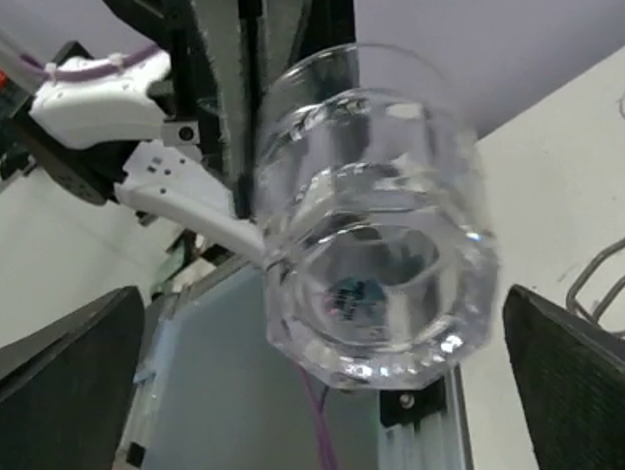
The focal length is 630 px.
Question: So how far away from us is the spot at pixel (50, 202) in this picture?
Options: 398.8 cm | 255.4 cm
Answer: 255.4 cm

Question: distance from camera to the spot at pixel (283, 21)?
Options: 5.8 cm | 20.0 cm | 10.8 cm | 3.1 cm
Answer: 20.0 cm

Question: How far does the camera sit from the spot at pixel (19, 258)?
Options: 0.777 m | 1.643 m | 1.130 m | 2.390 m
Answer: 2.390 m

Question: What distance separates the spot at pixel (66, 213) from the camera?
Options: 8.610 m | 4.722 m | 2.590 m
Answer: 2.590 m

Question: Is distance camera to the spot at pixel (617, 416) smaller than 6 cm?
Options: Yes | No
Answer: No

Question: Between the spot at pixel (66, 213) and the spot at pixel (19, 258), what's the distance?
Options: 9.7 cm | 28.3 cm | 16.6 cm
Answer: 28.3 cm

